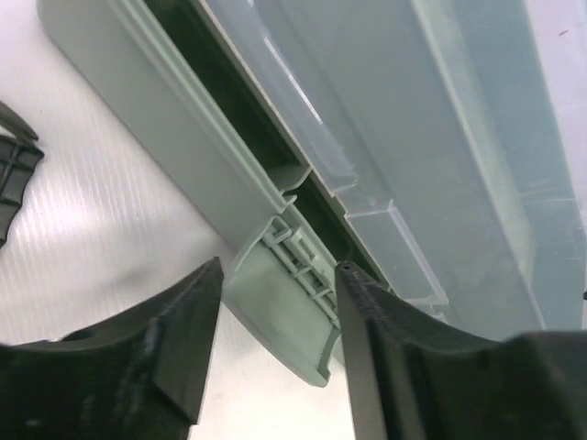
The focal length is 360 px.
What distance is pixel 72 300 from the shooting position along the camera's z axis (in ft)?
0.681

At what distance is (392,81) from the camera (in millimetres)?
130

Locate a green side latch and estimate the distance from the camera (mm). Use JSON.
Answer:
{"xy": [285, 307], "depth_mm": 196}

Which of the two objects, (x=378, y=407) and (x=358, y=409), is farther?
(x=358, y=409)

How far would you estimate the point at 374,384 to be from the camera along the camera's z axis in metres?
0.084

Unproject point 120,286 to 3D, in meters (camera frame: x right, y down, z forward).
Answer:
(-0.111, 0.039, 0.226)

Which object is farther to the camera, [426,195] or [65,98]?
[65,98]

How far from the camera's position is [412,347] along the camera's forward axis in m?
0.061

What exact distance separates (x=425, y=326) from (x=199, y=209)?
0.211 meters

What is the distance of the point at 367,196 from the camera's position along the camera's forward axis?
16.8cm

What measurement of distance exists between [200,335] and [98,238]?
0.139 meters

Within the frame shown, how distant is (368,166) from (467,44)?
0.248m

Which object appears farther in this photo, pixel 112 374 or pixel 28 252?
pixel 28 252

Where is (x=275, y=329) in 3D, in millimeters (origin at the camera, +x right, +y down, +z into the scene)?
(-10, 54, 184)

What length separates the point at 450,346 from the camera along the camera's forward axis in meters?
0.065

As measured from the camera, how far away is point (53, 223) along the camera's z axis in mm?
203

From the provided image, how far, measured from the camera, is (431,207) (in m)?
0.159

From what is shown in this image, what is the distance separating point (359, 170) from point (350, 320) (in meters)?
0.071
